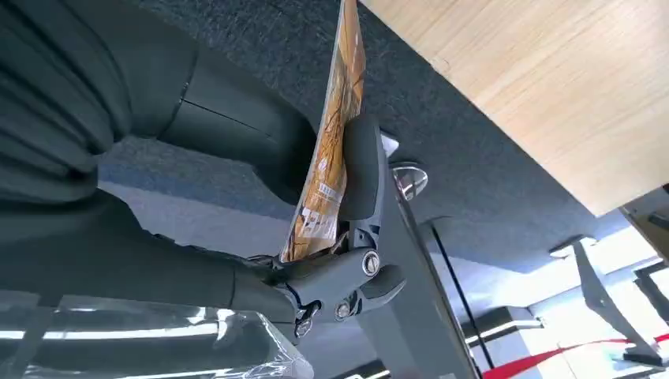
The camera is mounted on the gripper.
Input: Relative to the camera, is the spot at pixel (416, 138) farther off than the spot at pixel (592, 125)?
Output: yes
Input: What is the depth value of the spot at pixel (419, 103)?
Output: approximately 1.25 metres
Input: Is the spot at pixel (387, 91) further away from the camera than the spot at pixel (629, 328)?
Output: no
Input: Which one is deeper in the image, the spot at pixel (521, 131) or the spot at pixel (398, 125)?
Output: the spot at pixel (398, 125)
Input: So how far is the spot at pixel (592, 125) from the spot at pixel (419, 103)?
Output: approximately 1.01 metres
